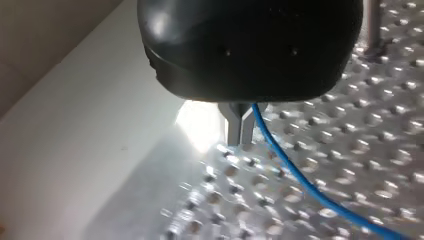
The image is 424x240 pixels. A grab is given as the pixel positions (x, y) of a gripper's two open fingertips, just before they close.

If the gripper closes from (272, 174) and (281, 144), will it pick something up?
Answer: Yes

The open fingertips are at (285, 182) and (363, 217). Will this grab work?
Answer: No

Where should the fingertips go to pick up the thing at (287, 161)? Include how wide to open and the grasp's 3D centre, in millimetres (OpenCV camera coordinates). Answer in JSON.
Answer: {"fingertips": [[292, 226], [348, 171]], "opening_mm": 42, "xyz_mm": [55, 36, 157]}

